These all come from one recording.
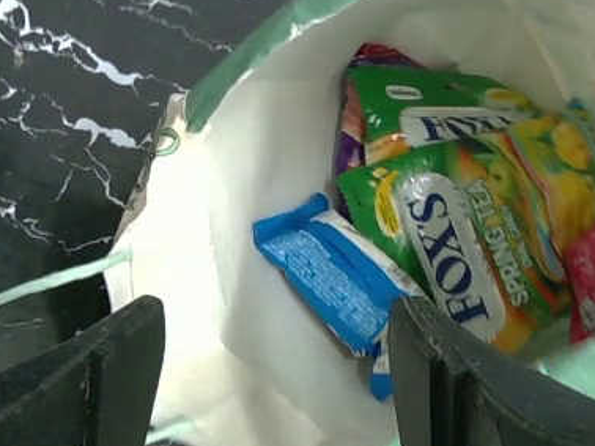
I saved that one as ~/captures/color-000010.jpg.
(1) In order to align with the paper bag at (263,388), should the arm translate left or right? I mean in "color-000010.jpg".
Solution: left
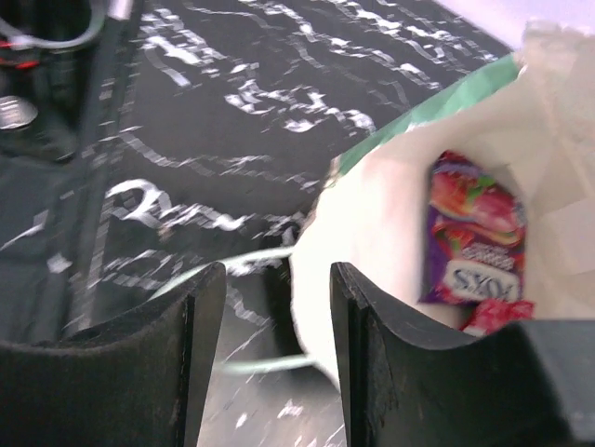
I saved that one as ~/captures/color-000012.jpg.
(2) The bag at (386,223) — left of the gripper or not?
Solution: no
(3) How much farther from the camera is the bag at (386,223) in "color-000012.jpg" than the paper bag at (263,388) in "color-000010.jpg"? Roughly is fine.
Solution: 2 in
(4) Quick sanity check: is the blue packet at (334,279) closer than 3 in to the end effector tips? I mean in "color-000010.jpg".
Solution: no
